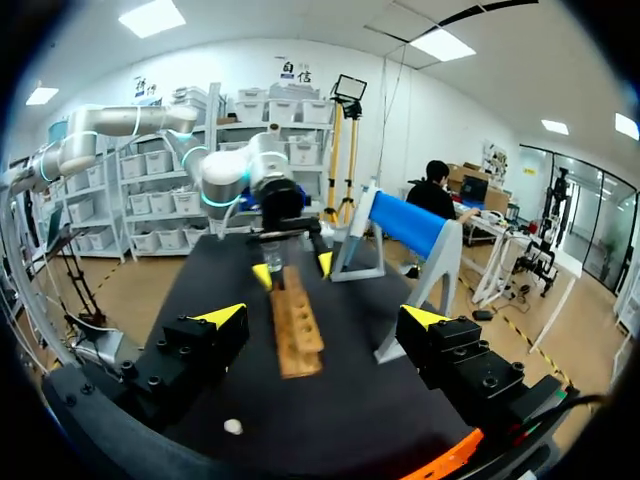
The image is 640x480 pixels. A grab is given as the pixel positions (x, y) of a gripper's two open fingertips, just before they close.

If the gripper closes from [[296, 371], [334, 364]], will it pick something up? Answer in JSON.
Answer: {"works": false, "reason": "slips"}

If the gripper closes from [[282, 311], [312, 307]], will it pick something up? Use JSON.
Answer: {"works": true}

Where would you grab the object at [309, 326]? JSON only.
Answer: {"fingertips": [[282, 311], [312, 308]]}

